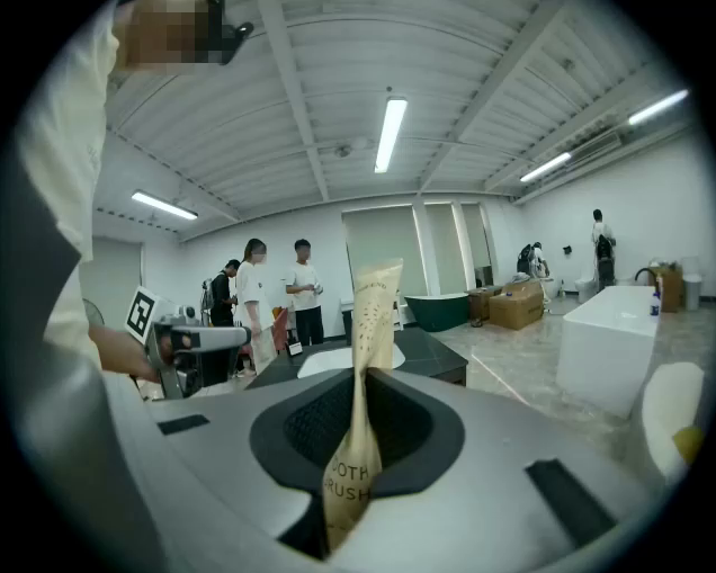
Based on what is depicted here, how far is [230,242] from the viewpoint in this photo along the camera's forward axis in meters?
3.349

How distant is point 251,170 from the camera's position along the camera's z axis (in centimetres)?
202.9

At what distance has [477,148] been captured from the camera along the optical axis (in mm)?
1976

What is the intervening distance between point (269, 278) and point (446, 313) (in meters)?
3.585

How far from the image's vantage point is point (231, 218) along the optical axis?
115.89 inches

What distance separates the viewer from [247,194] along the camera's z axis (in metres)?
2.626

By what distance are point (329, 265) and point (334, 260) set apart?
15.1 centimetres

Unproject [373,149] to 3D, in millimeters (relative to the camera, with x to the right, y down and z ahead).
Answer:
(227, -2056, 2108)

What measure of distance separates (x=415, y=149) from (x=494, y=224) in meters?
2.924

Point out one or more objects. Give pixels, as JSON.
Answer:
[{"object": "packet", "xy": [370, 331]}]

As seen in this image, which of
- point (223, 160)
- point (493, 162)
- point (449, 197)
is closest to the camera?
point (223, 160)

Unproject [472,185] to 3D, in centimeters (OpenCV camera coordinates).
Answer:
(271.3, -239.4, 319.3)

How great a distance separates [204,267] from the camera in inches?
130.69

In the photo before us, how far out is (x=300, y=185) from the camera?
9.181ft

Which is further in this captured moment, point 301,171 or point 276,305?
point 276,305

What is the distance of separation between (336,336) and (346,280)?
1186 mm

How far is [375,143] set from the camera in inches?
78.32

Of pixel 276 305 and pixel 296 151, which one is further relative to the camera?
pixel 276 305
